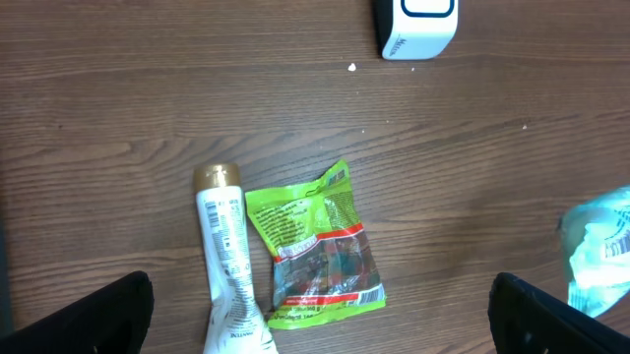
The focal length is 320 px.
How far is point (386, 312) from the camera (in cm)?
38.0
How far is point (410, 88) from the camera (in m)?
0.44
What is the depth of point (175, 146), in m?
0.37
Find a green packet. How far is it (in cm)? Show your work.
Pixel: (329, 289)
Edges: (291, 186), (330, 321)
Apparent size = √((330 - 291)² + (321 - 186)²) = 141 px
Real size ≈ 15.1 cm
Distance from the camera = focal length × real size / apparent size = 320 × 15.1 / 141 = 34.3 cm
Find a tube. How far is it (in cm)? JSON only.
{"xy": [239, 334], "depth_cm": 30.5}
